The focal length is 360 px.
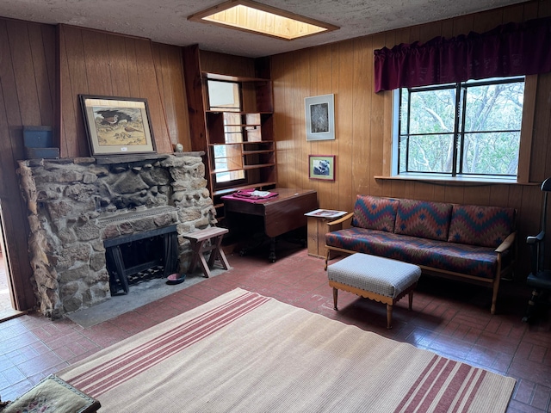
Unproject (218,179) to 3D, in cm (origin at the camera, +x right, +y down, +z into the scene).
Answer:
(-75, -35, 477)

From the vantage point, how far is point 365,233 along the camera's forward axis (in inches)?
156

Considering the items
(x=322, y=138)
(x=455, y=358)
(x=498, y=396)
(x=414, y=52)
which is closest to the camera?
(x=498, y=396)

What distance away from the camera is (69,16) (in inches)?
120

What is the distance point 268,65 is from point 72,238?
10.9ft

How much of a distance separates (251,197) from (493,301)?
271 cm

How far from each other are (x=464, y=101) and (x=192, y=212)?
312 centimetres

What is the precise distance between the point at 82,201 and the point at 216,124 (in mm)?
1853

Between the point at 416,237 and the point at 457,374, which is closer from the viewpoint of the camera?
the point at 457,374

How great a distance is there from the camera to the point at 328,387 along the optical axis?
2.16 meters

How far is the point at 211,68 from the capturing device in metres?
4.56

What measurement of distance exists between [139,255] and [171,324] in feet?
4.19

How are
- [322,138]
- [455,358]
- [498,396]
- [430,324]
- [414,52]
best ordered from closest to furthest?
[498,396]
[455,358]
[430,324]
[414,52]
[322,138]

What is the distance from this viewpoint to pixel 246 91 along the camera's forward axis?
504 centimetres

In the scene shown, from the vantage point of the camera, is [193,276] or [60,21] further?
[193,276]

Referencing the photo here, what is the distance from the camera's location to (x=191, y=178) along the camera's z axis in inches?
163

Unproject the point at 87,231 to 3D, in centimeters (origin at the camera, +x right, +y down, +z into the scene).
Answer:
(-171, 22, 331)

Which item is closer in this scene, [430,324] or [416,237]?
[430,324]

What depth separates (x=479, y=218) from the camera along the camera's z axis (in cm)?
344

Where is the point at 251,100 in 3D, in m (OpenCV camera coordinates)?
(-0.33, -1.50, 5.14)

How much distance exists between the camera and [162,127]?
403 cm

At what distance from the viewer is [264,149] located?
527cm

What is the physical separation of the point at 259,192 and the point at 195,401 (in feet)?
9.32
